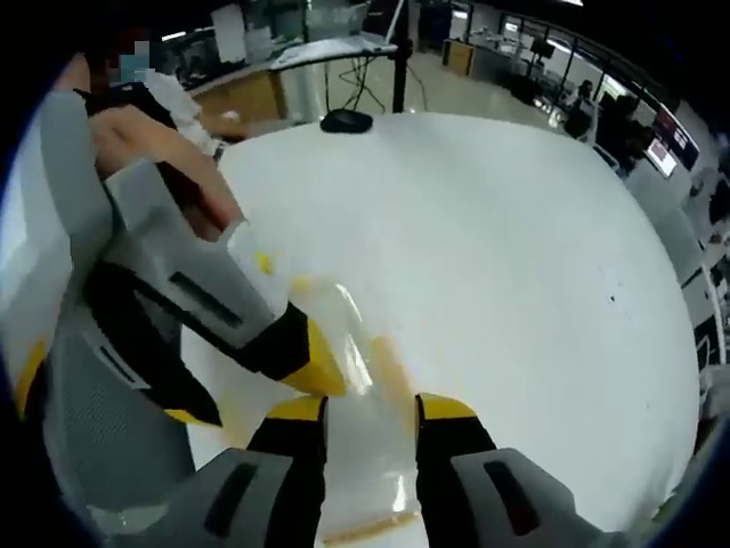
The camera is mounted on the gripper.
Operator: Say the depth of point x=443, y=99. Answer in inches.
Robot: approximately 84.8 inches
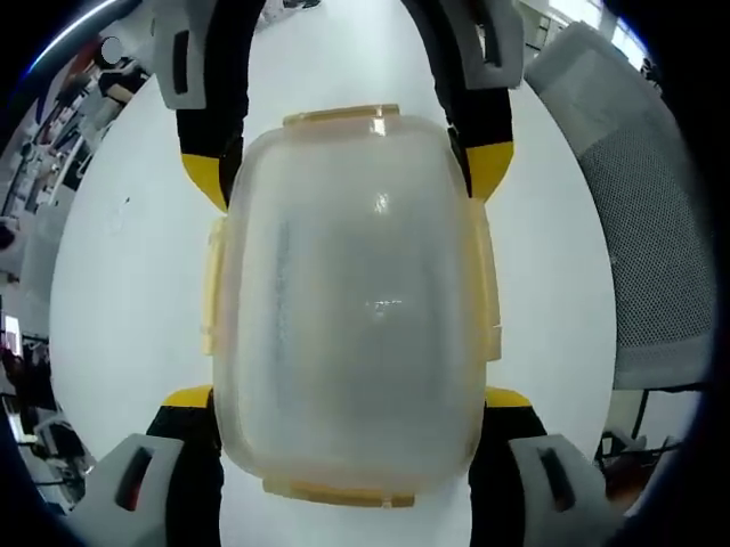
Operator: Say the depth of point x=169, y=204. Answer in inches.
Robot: approximately 8.3 inches
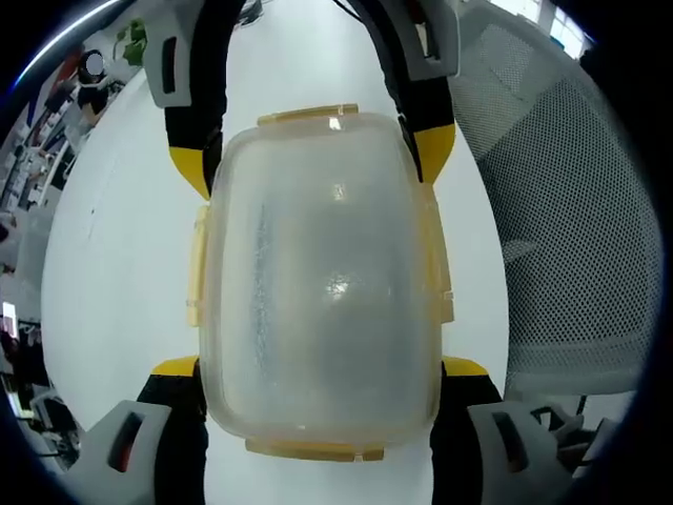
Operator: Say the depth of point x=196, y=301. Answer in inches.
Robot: approximately 3.6 inches
